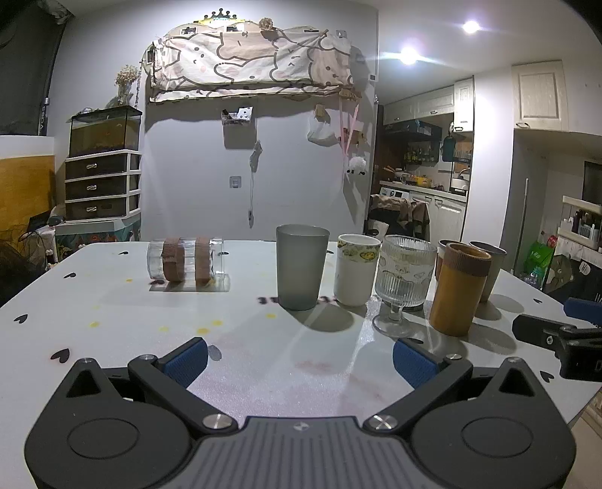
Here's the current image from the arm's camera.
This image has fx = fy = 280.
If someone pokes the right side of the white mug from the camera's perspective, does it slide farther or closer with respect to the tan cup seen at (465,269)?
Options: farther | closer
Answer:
farther
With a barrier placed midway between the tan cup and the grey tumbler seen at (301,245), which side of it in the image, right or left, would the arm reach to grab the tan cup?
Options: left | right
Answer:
right
